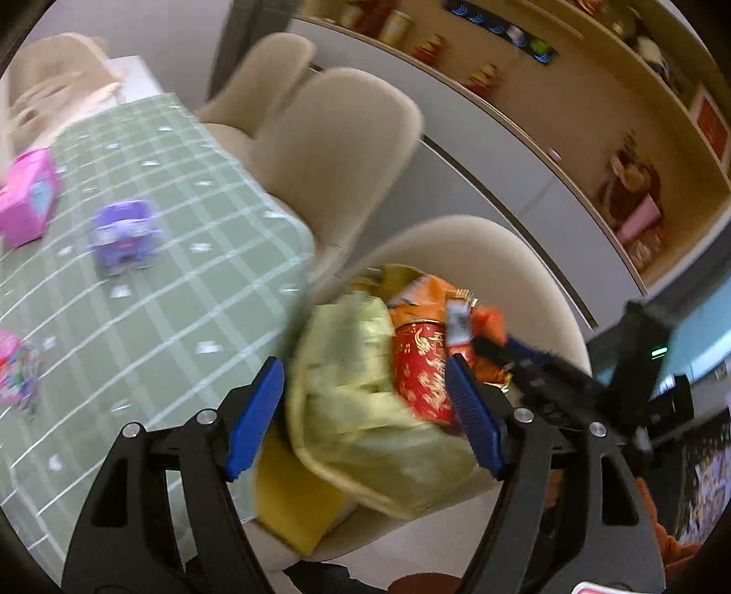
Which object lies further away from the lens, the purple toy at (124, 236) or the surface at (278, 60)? The surface at (278, 60)
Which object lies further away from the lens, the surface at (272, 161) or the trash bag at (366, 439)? The surface at (272, 161)
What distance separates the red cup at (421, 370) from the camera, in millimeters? Roughly 206 mm
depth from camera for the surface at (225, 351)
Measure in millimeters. Roughly 213 mm
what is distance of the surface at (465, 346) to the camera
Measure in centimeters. Roughly 22 cm
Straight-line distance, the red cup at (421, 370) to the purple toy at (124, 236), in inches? Roughly 11 in
